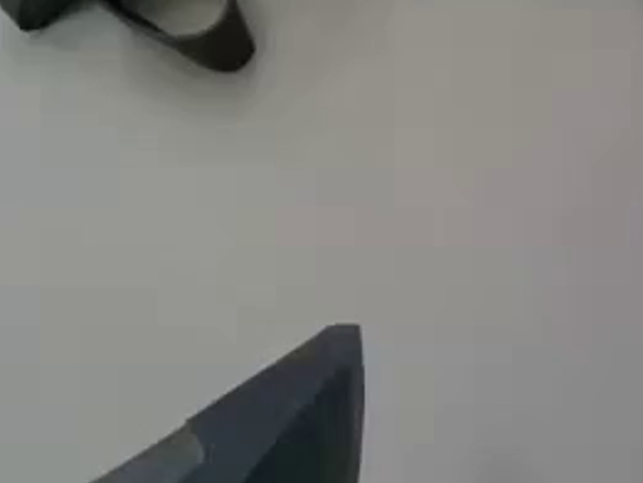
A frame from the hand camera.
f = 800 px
Tell me the distance between the camera and the point at column 284, row 348. 19.3 cm.
depth of the point at column 97, row 427 19.3 cm.
Estimate how far the point at column 254, row 264 lies from the point at column 348, row 237 in the physical scene. 2.4 cm.
Camera-to-point at column 427, row 139 range? 20.9 cm.
Say the depth of the point at column 254, row 264. 20.3 cm.
